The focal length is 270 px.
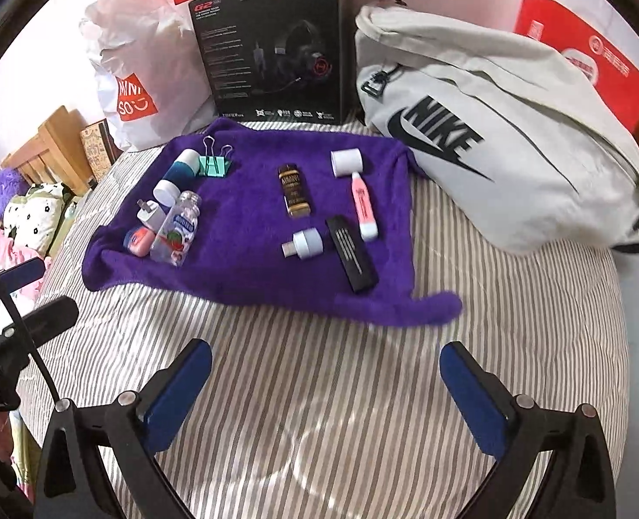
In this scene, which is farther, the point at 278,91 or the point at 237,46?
the point at 278,91

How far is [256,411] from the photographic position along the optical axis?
18.4 centimetres

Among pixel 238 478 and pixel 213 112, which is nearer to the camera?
pixel 238 478

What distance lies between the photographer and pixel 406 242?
0.701 ft

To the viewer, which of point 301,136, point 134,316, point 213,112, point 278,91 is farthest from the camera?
point 213,112

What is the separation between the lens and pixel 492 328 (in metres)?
0.20

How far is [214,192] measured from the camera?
0.30 m

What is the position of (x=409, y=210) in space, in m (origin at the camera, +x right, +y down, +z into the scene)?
(0.081, -0.045, 0.231)

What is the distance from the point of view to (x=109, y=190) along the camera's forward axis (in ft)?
1.15

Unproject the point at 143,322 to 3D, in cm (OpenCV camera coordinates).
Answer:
(-18.2, 6.3, 22.8)

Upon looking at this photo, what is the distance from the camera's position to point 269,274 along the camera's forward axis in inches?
9.50

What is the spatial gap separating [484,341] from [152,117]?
0.52m

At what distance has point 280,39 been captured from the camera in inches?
10.19

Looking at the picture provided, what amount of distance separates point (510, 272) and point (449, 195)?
110 millimetres

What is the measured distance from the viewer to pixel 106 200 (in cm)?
33.8

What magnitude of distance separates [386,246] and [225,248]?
0.16 meters

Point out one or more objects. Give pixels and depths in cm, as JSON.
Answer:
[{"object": "black bar", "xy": [351, 255], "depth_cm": 23.3}, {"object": "pink highlighter", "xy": [364, 206], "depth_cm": 26.0}, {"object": "brown-gold lighter", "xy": [295, 191], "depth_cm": 27.8}, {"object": "white USB adapter", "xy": [306, 242], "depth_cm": 23.2}]

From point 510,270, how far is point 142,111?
0.54m
